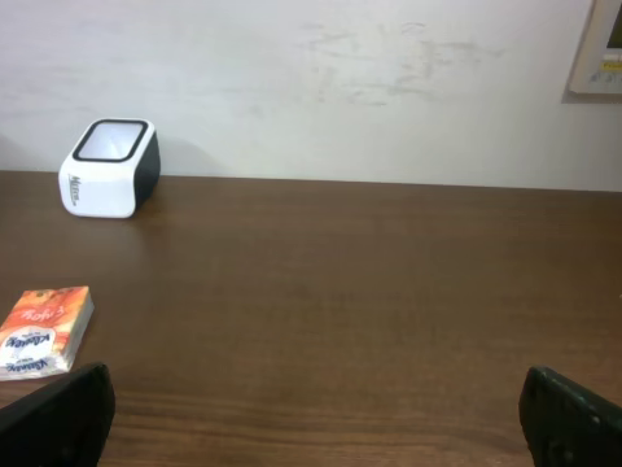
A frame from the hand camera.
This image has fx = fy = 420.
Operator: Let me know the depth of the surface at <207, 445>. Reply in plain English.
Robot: The photo places the surface at <207, 445> at a depth of 260mm.
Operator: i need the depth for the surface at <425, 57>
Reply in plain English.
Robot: The depth of the surface at <425, 57> is 543mm.
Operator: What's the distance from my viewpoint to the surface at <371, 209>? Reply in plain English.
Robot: In camera coordinates, the surface at <371, 209> has a depth of 550mm.
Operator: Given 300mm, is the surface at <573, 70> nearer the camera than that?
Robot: no
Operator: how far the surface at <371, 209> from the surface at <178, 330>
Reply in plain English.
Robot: The distance from the surface at <371, 209> to the surface at <178, 330> is 298mm.
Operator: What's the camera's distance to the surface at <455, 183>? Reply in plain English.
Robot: From the look of it, the surface at <455, 183> is 631mm from the camera.
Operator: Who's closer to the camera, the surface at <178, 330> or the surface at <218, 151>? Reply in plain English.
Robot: Of the surface at <178, 330> and the surface at <218, 151>, the camera is closer to the surface at <178, 330>.
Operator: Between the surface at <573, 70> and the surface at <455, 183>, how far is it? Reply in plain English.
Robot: As the crow flies, the surface at <455, 183> to the surface at <573, 70> is 208mm.
